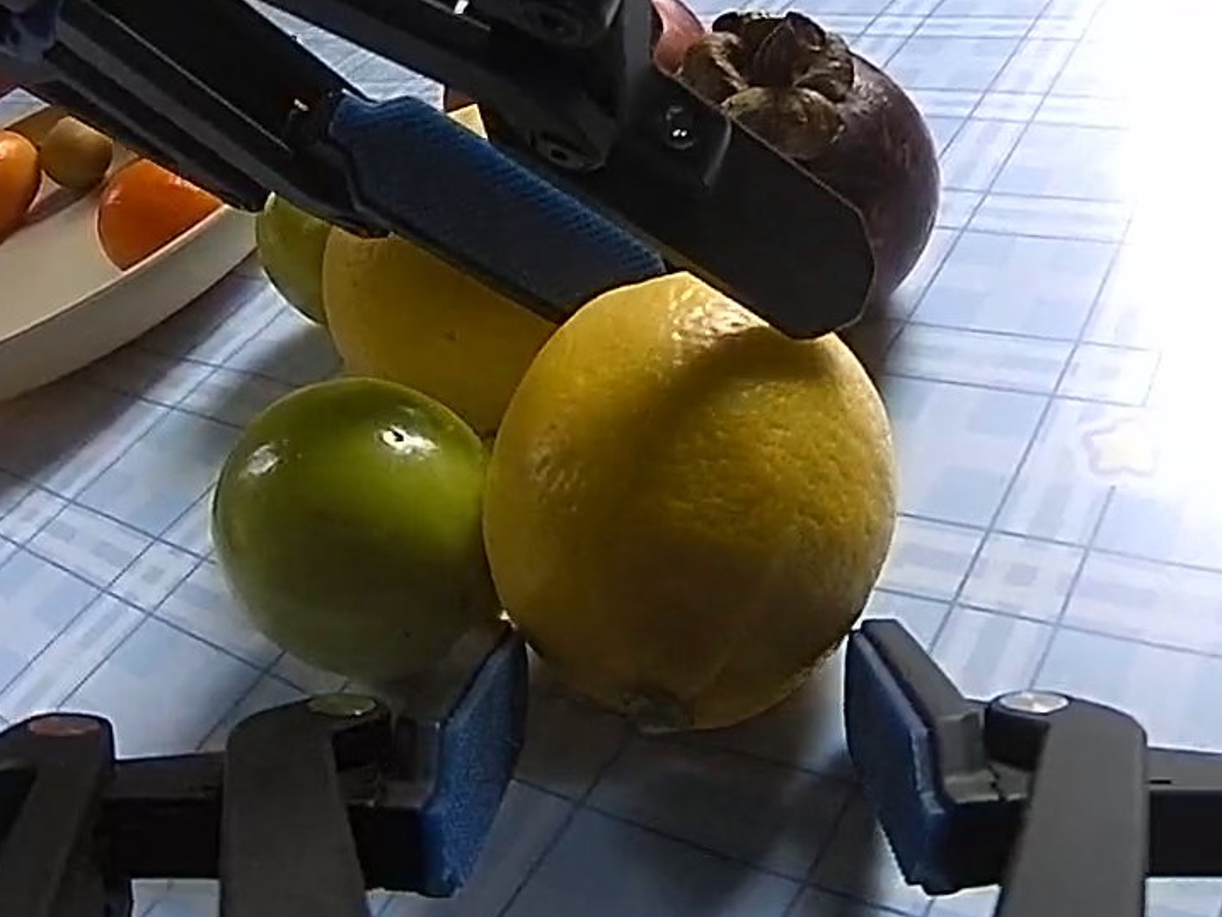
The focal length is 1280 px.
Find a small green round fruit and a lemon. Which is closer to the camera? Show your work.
Small green round fruit: at (348, 498), depth ≈ 17.4 cm
Lemon: at (689, 474), depth ≈ 13.4 cm
Compare the depths: 13.4 < 17.4
Closer: lemon
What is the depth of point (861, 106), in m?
0.22
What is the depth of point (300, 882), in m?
0.07
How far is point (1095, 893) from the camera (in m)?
0.07
